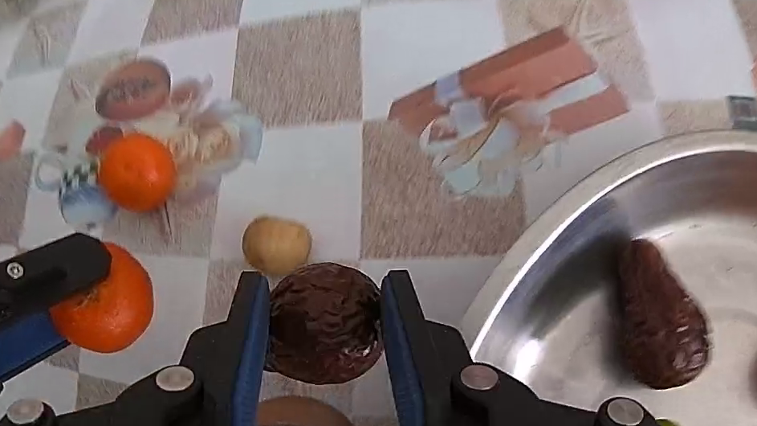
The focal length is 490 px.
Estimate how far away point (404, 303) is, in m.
0.10
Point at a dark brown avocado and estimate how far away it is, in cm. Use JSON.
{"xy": [323, 321], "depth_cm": 12.2}
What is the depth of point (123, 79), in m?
0.28
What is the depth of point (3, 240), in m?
0.26
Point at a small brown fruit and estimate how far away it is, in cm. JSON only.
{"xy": [275, 243], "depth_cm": 18.8}
